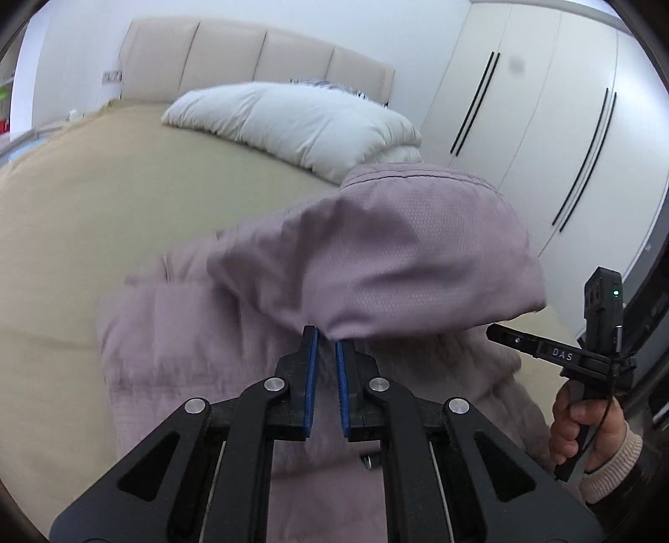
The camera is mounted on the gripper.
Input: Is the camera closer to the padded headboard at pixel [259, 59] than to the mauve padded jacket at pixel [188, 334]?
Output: No
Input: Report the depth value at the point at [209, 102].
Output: 63.0cm
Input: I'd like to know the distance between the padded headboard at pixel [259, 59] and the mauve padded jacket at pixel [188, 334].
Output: 145.5cm
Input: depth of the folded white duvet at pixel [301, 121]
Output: 57.4cm
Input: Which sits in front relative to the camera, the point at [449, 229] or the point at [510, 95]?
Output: The point at [449, 229]
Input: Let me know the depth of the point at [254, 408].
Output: 6.4cm
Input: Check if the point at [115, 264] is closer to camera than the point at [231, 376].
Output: No
